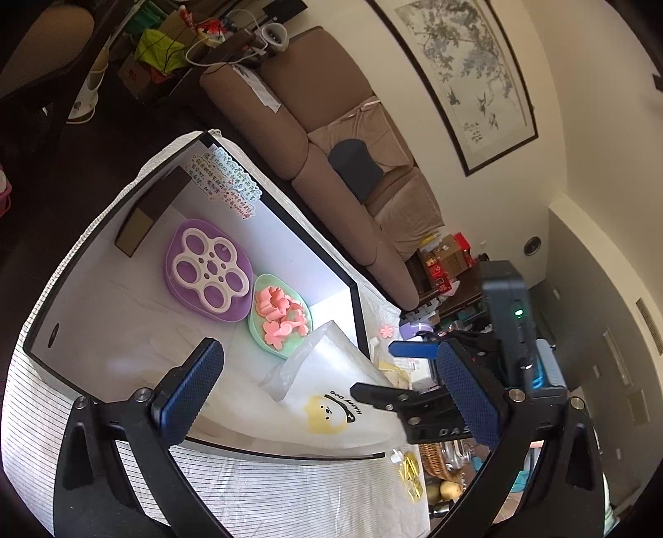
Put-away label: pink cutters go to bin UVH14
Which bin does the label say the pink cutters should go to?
UVH14
Please compare the purple plate at (x=207, y=269) and the point at (x=149, y=215) and say which is nearer to the camera.
point at (x=149, y=215)
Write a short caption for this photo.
Robot gripper over a tabletop box
Could you estimate how far the surface at (x=504, y=231) is from the camera, in m? Digits only.
2.426
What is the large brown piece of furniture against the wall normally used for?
Sitting on
Depth-wise, which is further back, the surface at (x=492, y=115) or the brown sofa at (x=332, y=124)?
surface at (x=492, y=115)
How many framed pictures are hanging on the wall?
One
